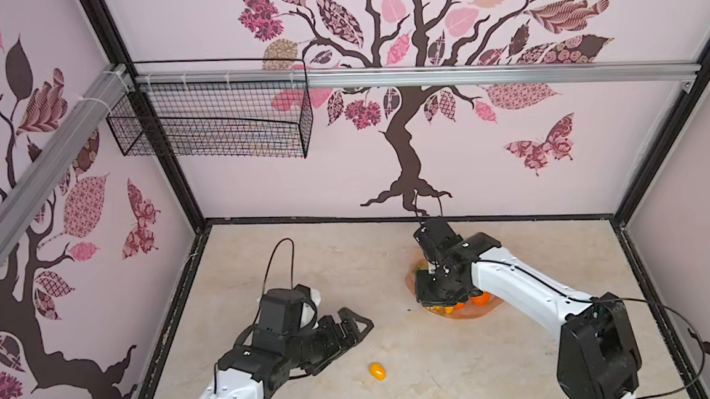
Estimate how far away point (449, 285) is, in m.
0.789
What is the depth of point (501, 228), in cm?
121.9
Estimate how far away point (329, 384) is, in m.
0.937
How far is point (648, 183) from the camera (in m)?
1.155
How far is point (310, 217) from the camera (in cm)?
127.5
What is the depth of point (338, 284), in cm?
110.1
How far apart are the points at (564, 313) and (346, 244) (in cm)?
71.9
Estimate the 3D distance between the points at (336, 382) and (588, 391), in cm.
54.1
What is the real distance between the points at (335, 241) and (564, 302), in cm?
73.4
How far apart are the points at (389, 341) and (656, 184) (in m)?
0.798
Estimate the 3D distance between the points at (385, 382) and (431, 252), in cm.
32.7
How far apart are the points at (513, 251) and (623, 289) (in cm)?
27.6
